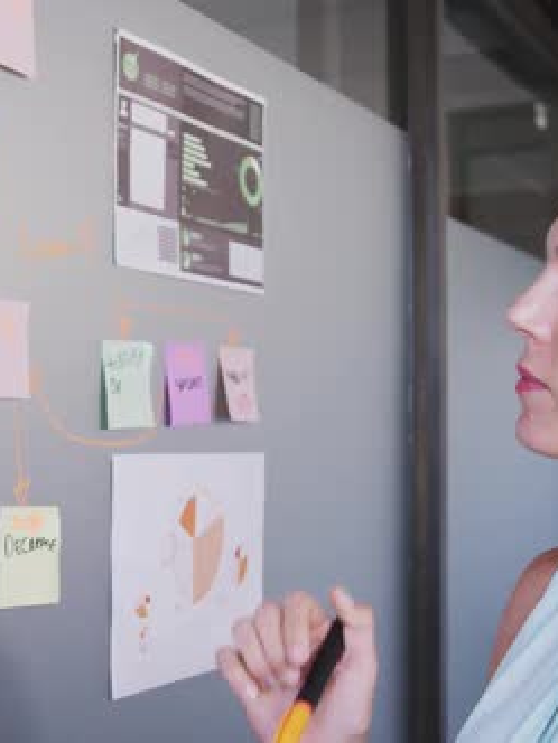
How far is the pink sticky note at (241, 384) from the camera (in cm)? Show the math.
Edges: (235, 345), (241, 422)
Real size ≈ 9.4 cm
Size in pixels = √((241 - 235)² + (422 - 345)²) = 77 px
Focal length ≈ 1070 px
Distance = focal length · real size / size in pixels = 1070 · 9.4 / 77 = 130.6 cm
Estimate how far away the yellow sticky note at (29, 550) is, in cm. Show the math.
Edges: (29, 505), (29, 607)
Real size ≈ 9.4 cm
Size in pixels = 607 - 505 = 102 px
Distance = focal length · real size / size in pixels = 1070 · 9.4 / 102 = 98.6 cm
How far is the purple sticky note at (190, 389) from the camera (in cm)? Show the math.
Edges: (185, 342), (189, 426)
Real size ≈ 9.5 cm
Size in pixels = √((189 - 185)² + (426 - 342)²) = 84 px
Distance = focal length · real size / size in pixels = 1070 · 9.5 / 84 = 121.0 cm
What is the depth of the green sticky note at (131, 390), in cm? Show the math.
Edges: (127, 340), (129, 430)
Real size ≈ 9.3 cm
Size in pixels = √((129 - 127)² + (430 - 340)²) = 90 px
Distance = focal length · real size / size in pixels = 1070 · 9.3 / 90 = 110.6 cm
